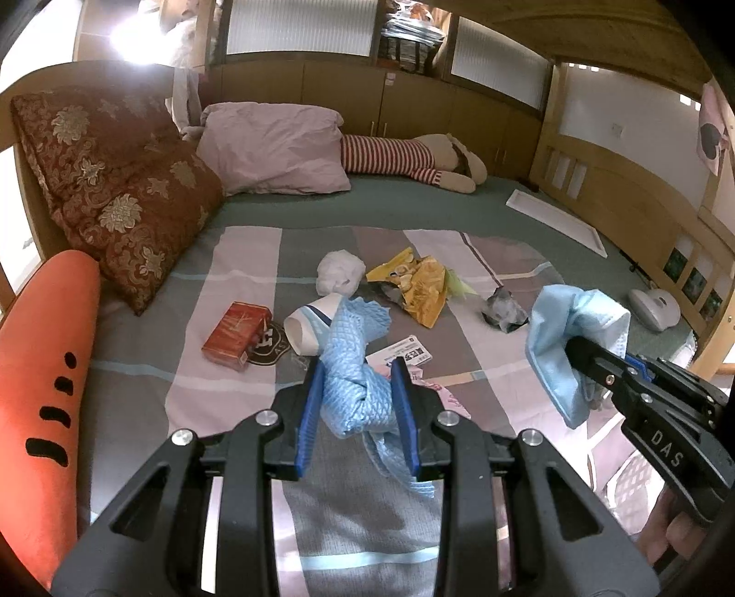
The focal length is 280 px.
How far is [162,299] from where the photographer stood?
374 millimetres

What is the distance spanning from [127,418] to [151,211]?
1.059 feet

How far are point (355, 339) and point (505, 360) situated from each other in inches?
12.82

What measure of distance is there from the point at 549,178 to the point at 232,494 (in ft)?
6.306

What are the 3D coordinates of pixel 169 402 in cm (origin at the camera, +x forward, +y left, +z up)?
(25.4, 21.3, -12.2)

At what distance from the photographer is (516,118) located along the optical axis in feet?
4.022

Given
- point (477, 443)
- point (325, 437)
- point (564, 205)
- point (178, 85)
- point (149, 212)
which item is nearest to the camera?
point (477, 443)

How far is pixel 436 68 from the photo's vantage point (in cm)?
111.8

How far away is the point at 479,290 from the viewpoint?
0.494m

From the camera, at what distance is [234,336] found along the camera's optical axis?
1.035 feet

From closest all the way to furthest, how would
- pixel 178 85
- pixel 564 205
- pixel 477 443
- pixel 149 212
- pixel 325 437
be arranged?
1. pixel 477 443
2. pixel 325 437
3. pixel 149 212
4. pixel 178 85
5. pixel 564 205

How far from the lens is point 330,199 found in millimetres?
756

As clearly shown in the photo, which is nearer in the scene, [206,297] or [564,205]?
[206,297]

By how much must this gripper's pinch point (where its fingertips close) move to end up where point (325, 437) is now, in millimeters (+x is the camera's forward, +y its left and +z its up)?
(130, 31, -109)

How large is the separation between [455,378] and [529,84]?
184.4 cm

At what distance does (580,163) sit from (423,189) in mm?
1081

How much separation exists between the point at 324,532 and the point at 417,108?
5.039 feet

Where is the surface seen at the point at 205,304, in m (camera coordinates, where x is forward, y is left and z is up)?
(0.384, 0.228, -0.012)

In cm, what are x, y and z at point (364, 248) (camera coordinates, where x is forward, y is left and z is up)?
(56.1, -1.6, 9.6)

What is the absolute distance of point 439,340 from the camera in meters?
0.388

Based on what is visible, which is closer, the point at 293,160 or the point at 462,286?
the point at 462,286

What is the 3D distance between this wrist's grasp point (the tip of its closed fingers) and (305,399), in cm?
4.7

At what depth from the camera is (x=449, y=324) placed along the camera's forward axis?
41.6cm

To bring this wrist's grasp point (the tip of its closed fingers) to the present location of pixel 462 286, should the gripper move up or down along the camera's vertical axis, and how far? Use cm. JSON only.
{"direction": "up", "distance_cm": 5.0}

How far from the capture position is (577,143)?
1.050 meters

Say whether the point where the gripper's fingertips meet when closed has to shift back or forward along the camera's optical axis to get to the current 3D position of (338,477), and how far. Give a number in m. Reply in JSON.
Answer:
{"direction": "forward", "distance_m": 0.098}

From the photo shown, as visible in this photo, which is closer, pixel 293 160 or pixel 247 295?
pixel 247 295
